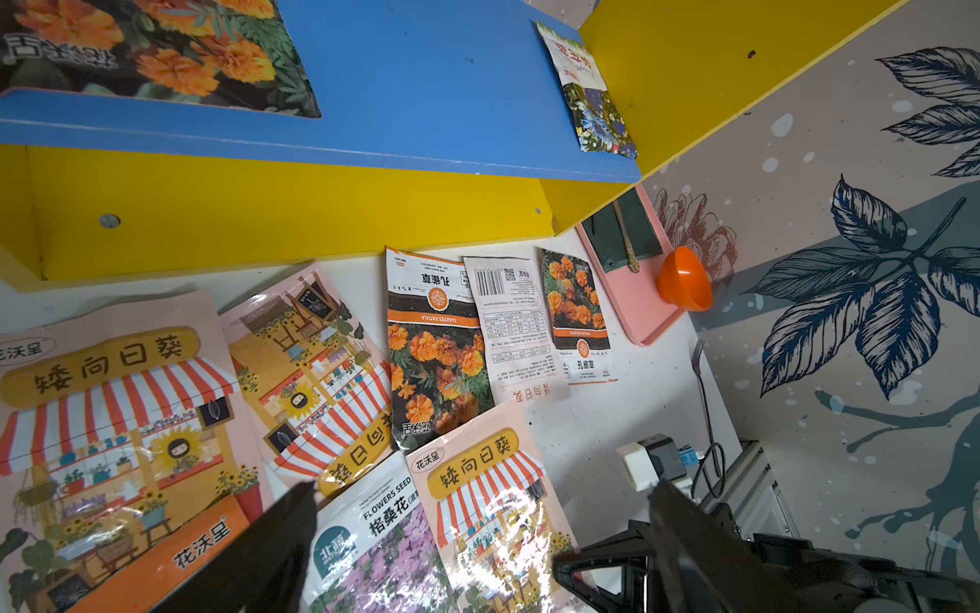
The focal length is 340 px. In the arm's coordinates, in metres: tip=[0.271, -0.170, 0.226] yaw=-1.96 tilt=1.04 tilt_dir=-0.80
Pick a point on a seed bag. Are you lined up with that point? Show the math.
Seed bag: pixel (478, 510)
Going straight down, the gripper lands at: (322, 482)
Error right in the image ≈ 0.132 m
Error up in the image ≈ -0.022 m
Image right, in the arm's axes = (cos(yaw), sin(yaw)) = (cos(-1.96), sin(-1.96)) = (-0.379, -0.925)
Image up, in the arm's axes = (-sin(yaw), cos(yaw)) = (0.925, -0.379)
Move = error right × image right + error up × image up = 0.132 × (-0.379, -0.925) + (-0.022) × (0.925, -0.379) = (-0.070, -0.114) m
New position = tip + move = (0.271, -0.170) + (-0.070, -0.114) = (0.201, -0.284) m
Distance to move = √((-0.070)² + (-0.114)²) = 0.134 m
Lined up (within 0.02 m)? 0.134 ≥ 0.02, so no
